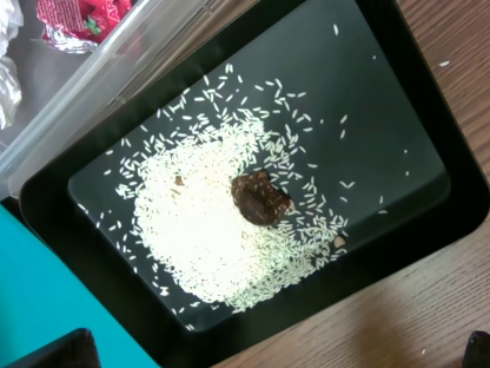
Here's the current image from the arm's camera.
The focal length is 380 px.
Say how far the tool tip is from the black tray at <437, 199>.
22.1 centimetres
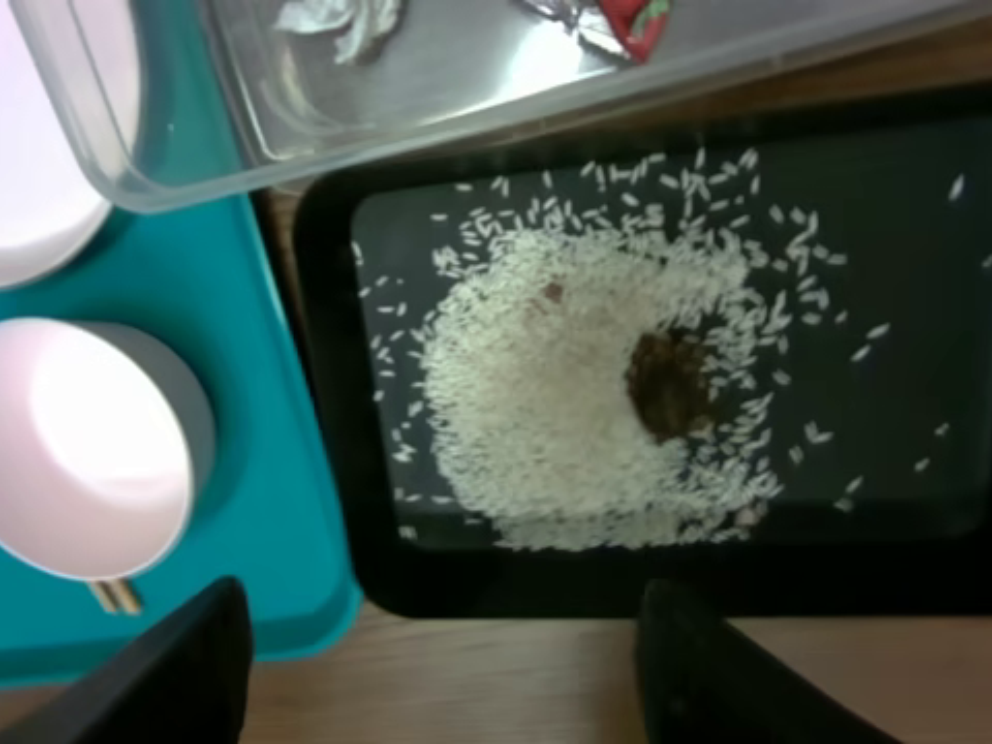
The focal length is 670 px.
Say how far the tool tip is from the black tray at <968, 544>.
28.0 centimetres
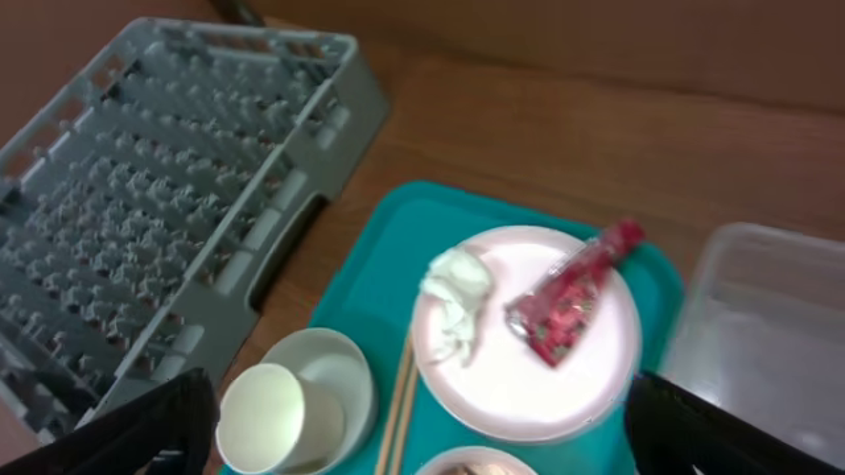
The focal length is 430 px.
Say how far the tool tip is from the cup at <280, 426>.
26.1 centimetres
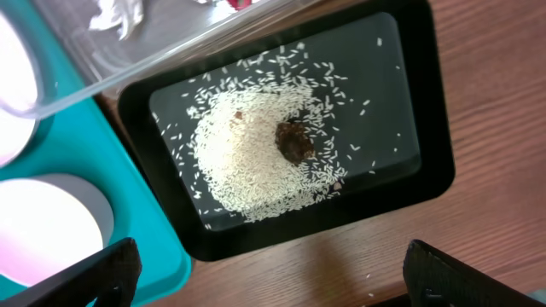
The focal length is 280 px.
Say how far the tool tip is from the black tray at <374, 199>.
22.4 centimetres
